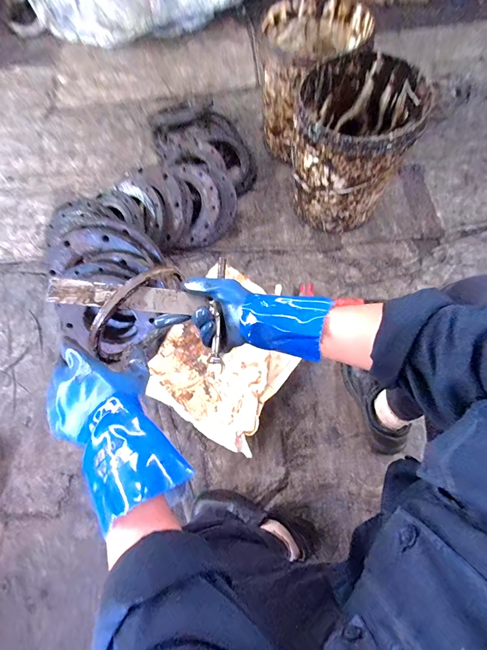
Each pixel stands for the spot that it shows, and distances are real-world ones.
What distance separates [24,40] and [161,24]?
0.683m

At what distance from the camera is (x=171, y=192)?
898 mm

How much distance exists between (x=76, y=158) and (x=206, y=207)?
572 mm

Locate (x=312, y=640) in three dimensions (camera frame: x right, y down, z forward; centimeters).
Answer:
(6.6, 30.1, 31.2)

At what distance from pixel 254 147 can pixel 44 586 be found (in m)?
1.300

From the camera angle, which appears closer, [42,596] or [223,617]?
[223,617]

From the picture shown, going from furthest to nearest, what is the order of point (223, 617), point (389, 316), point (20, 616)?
1. point (20, 616)
2. point (389, 316)
3. point (223, 617)

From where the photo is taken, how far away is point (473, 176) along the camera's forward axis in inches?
37.15

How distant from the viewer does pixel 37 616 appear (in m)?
0.666

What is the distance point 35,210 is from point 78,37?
3.058 feet

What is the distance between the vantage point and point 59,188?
3.543ft

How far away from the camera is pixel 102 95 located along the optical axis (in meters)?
1.236

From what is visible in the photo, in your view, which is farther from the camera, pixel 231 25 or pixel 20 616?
pixel 231 25

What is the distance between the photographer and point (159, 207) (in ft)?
2.944

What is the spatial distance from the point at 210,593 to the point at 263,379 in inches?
19.57

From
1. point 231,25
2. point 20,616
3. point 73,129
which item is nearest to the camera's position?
point 20,616

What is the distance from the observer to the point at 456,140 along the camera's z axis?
39.41 inches

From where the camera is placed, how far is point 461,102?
1.017 metres

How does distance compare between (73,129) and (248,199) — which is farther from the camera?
(73,129)

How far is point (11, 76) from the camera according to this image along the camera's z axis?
4.356 ft

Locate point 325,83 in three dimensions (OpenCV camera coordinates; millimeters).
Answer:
(203, -600, 813)

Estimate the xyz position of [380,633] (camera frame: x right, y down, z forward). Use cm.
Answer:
(10.9, 24.7, 26.2)

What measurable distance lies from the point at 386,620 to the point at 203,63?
5.307ft
